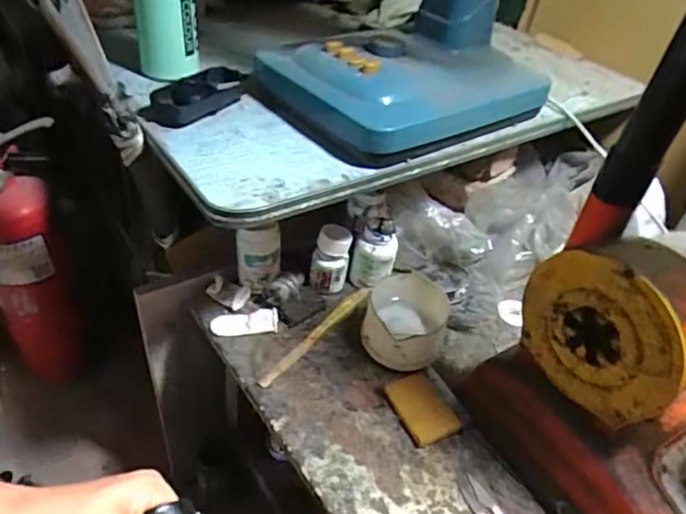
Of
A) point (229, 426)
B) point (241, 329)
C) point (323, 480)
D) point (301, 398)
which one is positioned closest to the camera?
point (323, 480)

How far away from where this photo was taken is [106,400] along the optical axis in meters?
0.956

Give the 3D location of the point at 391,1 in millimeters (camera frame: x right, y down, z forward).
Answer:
(75, -399, 827)

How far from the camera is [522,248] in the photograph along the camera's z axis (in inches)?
26.45

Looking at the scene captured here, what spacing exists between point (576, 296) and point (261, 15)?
667 millimetres

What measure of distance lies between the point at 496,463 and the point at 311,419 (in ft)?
0.592

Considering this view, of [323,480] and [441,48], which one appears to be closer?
[323,480]

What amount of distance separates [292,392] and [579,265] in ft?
0.964

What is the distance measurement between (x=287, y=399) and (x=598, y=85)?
0.582 metres

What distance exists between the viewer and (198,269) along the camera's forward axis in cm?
62.7

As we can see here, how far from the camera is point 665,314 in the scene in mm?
359

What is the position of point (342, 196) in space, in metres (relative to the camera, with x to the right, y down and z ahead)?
(-0.001, -0.056, 0.493)

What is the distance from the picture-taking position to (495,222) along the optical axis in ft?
2.195

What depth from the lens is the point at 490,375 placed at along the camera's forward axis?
514mm

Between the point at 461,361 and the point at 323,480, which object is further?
the point at 461,361

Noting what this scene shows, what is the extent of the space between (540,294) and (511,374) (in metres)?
0.094

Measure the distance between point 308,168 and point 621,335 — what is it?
298 mm

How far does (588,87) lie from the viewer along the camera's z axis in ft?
2.369

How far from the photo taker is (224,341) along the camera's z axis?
0.574 meters

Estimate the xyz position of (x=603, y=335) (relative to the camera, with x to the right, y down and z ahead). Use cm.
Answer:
(19.6, 5.9, 40.3)

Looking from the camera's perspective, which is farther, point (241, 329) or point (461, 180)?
point (461, 180)

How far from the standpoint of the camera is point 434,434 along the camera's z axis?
1.696 ft

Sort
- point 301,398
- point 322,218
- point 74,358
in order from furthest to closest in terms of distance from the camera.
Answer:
point 74,358 > point 322,218 > point 301,398
